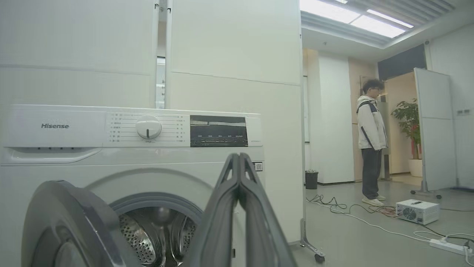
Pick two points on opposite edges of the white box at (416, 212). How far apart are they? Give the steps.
True size: about 21.7 cm
Endpoints: (415, 223), (419, 200)
Size in the image = sqrt((419 - 415)^2 + (223 - 200)^2) = 23 px
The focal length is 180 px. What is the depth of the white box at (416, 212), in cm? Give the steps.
Depth = focal length * true size / size in the image = 180 * 21.7 / 23 = 169.8 cm
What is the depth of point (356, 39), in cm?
308.0
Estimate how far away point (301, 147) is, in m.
1.262
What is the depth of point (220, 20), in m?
1.037
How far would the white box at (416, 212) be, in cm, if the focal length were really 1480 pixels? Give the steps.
Depth = focal length * true size / size in the image = 1480 * 21.7 / 23 = 1396.3 cm
